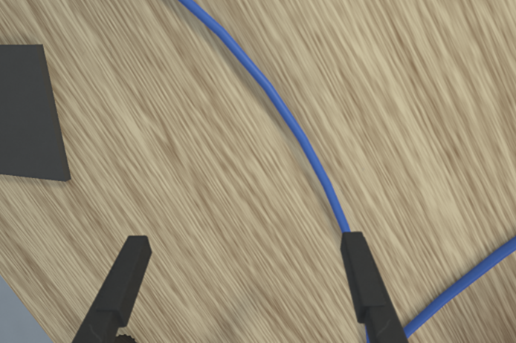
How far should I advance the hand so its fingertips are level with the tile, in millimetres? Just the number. 108
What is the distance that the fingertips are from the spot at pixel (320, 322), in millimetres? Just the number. 113
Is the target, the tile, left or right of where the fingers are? left
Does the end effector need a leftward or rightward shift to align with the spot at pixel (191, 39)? left
